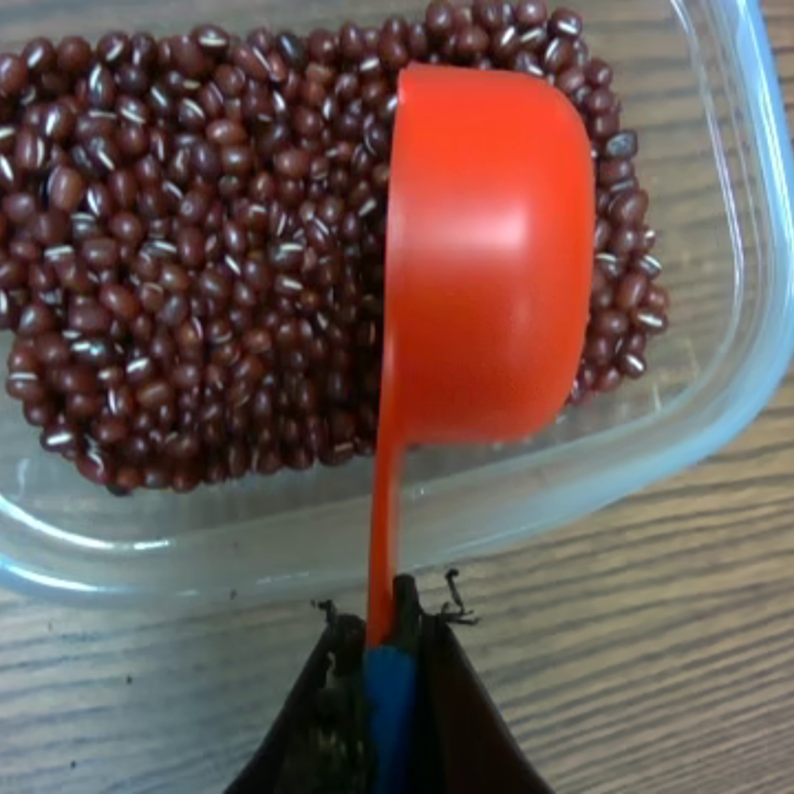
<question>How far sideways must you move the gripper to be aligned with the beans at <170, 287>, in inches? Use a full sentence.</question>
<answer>Measured sideways from the fingers, the position of the beans at <170, 287> is 2 in to the left.</answer>
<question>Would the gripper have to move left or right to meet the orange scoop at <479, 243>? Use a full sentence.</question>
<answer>To center on the orange scoop at <479, 243>, the arm must translate right.</answer>
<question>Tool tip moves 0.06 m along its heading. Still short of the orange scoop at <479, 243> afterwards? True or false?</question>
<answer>false</answer>
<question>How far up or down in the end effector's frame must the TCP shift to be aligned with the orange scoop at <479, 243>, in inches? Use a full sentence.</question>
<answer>The TCP, moving up or down in the end effector's frame to center on the orange scoop at <479, 243>, needs to go 2 in up.</answer>
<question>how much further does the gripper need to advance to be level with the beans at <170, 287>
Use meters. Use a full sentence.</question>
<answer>The fingertips would draw level with the beans at <170, 287> after a forward move of 0.06 m.</answer>
